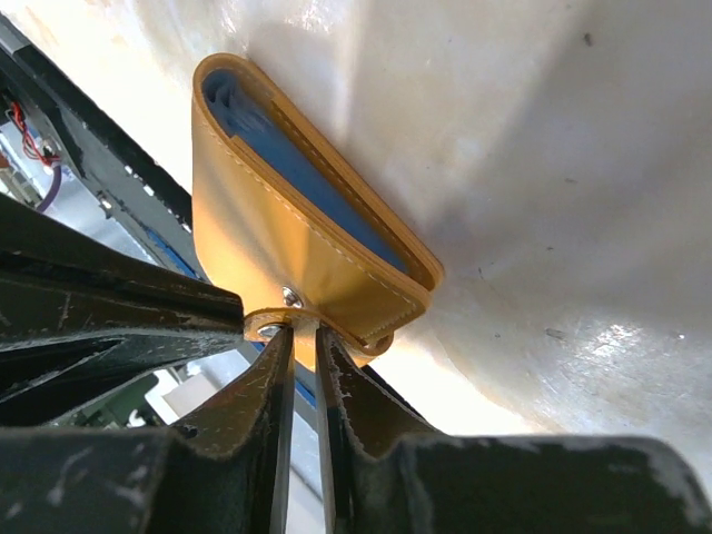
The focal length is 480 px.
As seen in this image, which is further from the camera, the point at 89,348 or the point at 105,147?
the point at 105,147

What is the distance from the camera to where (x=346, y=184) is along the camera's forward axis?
109 millimetres

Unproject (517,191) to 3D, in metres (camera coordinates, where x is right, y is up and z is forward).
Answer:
(0.027, 0.012, 0.082)

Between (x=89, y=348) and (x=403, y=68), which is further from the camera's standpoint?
(x=89, y=348)

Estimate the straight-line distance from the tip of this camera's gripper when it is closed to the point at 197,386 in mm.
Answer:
491

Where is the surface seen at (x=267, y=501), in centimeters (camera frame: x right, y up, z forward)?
(-1.4, -3.8, 7.7)

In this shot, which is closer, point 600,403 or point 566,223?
point 566,223

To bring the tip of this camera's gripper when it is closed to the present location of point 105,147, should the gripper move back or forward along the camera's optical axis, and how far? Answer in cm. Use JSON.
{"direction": "forward", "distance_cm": 12.2}

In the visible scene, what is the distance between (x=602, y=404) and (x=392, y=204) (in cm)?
6.0

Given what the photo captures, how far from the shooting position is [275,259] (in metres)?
0.132

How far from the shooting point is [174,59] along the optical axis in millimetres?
139

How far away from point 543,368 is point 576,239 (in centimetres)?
4.0

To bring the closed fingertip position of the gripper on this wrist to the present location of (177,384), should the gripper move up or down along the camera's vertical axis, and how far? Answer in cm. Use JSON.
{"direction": "down", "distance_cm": 13.9}

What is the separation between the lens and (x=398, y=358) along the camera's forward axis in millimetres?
162

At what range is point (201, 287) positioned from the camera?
0.415ft

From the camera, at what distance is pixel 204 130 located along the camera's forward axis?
0.361 ft

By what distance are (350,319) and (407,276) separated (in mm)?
25

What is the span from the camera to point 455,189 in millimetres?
91

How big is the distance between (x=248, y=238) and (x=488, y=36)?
86mm

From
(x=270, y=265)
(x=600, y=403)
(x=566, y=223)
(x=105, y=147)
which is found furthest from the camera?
(x=105, y=147)

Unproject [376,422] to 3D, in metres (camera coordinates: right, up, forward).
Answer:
(0.003, -0.025, 0.078)

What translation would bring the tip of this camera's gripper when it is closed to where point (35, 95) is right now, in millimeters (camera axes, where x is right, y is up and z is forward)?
(-190, 132, 143)

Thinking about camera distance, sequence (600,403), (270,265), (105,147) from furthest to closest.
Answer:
(105,147), (270,265), (600,403)

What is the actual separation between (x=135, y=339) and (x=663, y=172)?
0.108 meters

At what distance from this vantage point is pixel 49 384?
0.117 meters

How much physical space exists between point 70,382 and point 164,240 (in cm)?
19.5

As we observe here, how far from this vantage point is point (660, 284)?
74 millimetres
